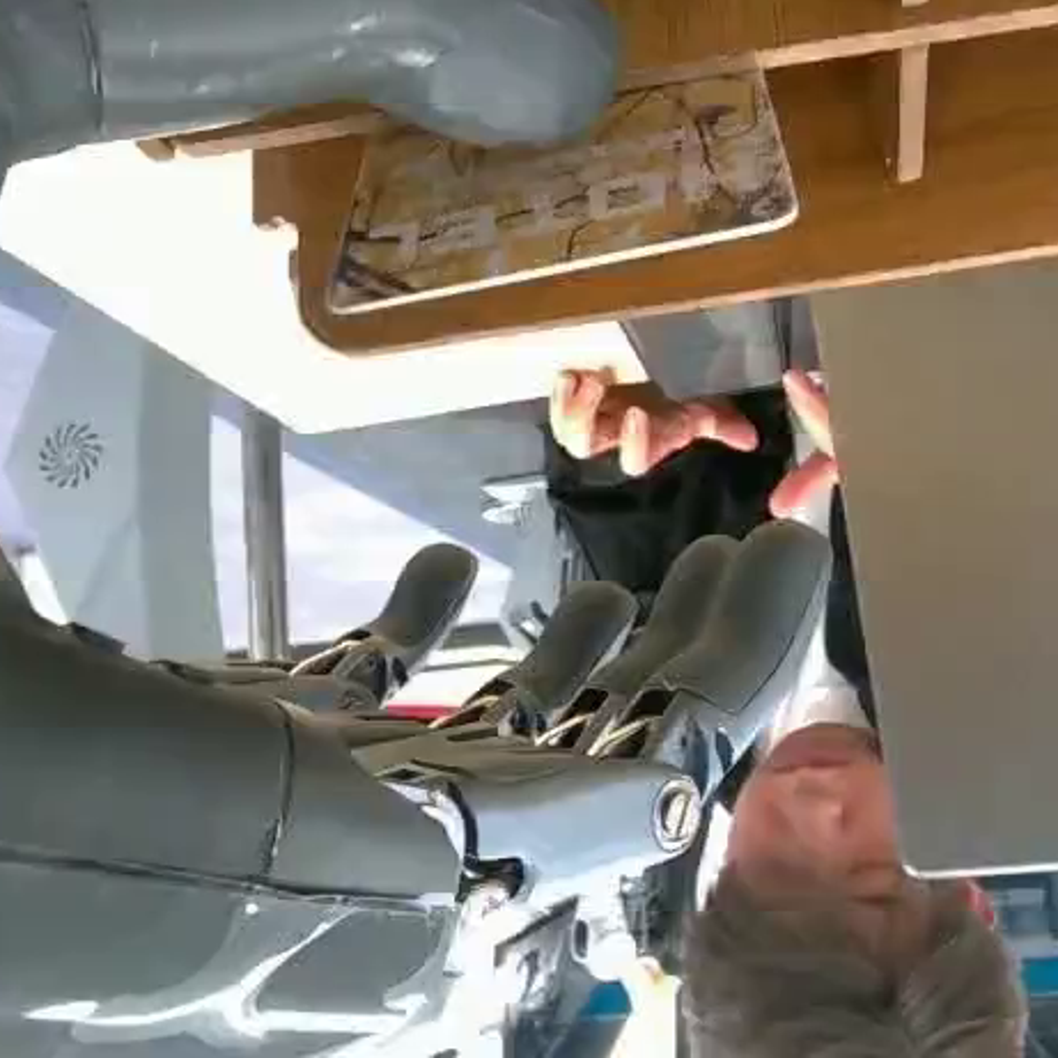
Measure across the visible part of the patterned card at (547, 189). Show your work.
Real size: about 5.4 cm
Endpoints: (346, 228), (783, 145)
Size in the image = sqrt((783 - 346)^2 + (228 - 145)^2) = 445 px
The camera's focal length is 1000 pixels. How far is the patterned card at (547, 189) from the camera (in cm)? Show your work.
Distance = focal length * real size / size in the image = 1000 * 5.4 / 445 = 12.1 cm
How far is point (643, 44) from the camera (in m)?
0.128
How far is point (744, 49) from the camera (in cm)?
12.5
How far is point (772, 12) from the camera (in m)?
0.126
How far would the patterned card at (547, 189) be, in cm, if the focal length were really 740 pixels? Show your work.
Distance = focal length * real size / size in the image = 740 * 5.4 / 445 = 9.0 cm
